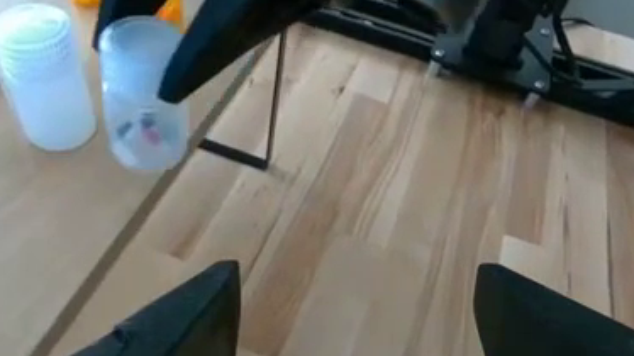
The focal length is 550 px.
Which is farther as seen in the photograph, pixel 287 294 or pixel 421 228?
pixel 421 228

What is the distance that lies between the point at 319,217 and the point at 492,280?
0.348 m

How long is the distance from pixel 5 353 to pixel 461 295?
1.018 ft

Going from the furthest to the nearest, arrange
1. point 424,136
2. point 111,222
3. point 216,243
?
point 424,136 > point 216,243 > point 111,222

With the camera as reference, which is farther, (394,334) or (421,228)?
(421,228)

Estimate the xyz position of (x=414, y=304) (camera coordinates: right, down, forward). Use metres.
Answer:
(0.072, 0.093, 0.402)

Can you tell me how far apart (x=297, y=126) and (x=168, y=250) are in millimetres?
173

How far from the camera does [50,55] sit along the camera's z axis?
0.231 metres

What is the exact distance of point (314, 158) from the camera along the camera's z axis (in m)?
0.487

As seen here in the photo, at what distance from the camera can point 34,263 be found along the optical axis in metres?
0.223

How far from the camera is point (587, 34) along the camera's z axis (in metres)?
0.685

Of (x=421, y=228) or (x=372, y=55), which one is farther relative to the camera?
(x=372, y=55)

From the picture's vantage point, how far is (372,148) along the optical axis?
1.656ft

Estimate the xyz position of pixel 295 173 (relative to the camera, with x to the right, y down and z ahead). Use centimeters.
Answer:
(-1.8, -0.3, 47.2)

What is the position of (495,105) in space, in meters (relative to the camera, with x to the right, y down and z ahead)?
(0.184, -0.074, 0.568)

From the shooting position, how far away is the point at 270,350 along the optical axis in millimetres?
365

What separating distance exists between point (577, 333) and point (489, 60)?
21.43 inches

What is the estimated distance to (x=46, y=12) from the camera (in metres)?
0.235

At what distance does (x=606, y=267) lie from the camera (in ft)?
1.465

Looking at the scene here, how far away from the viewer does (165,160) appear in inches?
9.68

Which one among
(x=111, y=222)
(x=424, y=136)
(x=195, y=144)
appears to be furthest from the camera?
(x=424, y=136)

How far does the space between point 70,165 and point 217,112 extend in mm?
82

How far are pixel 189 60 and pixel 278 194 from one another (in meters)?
0.263
